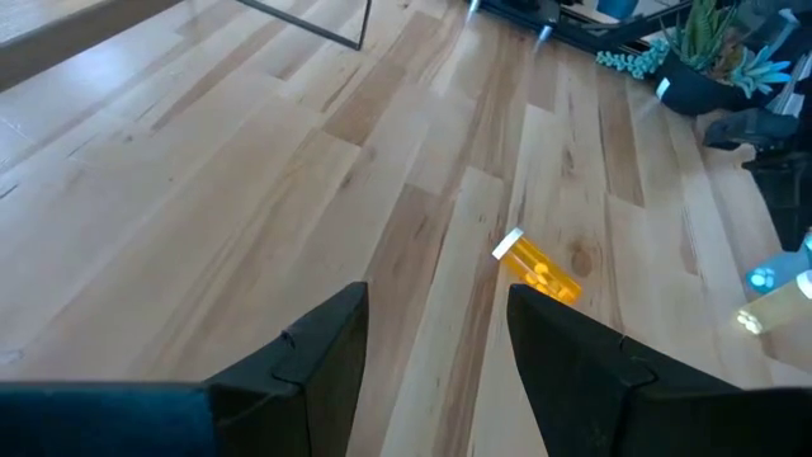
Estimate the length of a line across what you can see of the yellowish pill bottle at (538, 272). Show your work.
Actual size ≈ 6.7 cm
Edges: (503, 238), (571, 305)
Apparent size = √((571 - 503)² + (305 - 238)²) = 95 px
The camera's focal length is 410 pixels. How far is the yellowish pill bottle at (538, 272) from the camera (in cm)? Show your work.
Distance = focal length × actual size / apparent size = 410 × 6.7 / 95 = 28.9 cm
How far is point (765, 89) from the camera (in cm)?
46.8
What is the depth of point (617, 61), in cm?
57.4
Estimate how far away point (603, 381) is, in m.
0.07
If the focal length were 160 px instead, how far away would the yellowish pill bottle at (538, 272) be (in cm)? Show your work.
Distance = focal length × actual size / apparent size = 160 × 6.7 / 95 = 11.3 cm
